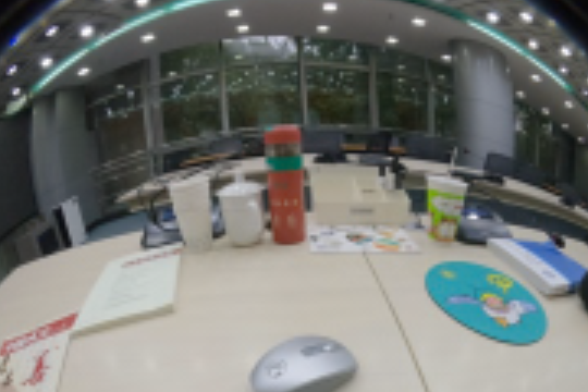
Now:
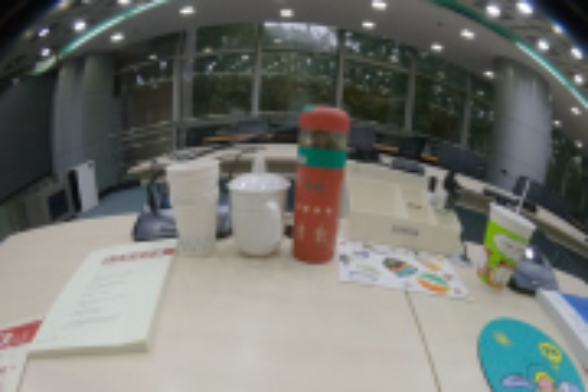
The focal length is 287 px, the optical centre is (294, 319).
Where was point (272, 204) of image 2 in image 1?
[252, 203]
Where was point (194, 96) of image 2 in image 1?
[165, 122]
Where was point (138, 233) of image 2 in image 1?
[147, 242]
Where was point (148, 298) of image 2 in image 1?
[168, 281]
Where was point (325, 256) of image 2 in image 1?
[298, 237]
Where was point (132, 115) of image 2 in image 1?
[106, 149]
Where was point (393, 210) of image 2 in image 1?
[350, 196]
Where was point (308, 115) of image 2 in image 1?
[269, 133]
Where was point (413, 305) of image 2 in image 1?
[369, 261]
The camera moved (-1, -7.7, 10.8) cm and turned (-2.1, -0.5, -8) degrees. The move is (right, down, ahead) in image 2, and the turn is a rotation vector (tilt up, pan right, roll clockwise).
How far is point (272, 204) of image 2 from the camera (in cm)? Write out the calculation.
Match in image 1: (252, 203)
Lens distortion: too large to triangulate
Depth ≈ 34.7 cm
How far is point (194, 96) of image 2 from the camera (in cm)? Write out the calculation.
Match in image 1: (165, 122)
Lens distortion: too large to triangulate
Depth ≈ 355.7 cm
